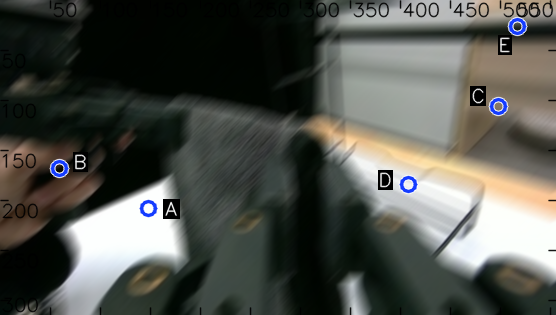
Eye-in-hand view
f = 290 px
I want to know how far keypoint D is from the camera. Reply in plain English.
Roughly 0.440 metres.
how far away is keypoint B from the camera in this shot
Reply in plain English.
It's 0.206 metres away.
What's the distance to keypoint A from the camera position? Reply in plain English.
0.488 metres, roughly.
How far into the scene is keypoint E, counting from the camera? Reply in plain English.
0.828 metres.
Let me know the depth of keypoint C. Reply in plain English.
Somewhere near 1.250 metres.
